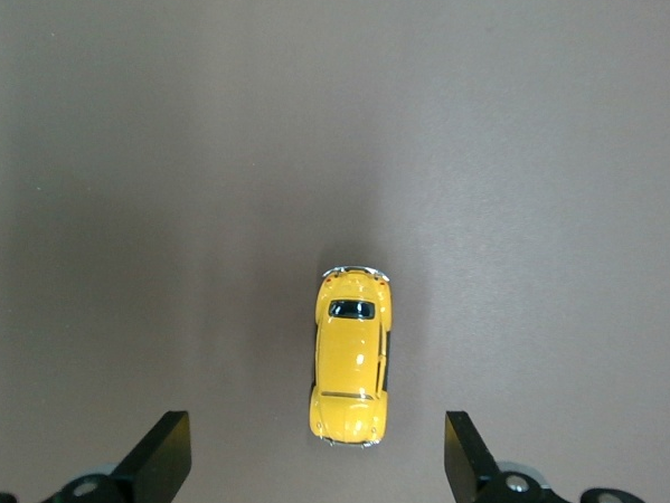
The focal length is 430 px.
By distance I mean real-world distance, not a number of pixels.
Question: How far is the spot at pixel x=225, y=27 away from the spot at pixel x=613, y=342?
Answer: 315 mm

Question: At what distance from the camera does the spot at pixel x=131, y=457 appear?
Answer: About 119 mm.

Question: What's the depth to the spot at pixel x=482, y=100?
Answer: Roughly 265 mm from the viewpoint.

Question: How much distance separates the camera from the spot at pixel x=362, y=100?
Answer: Roughly 272 mm from the viewpoint.

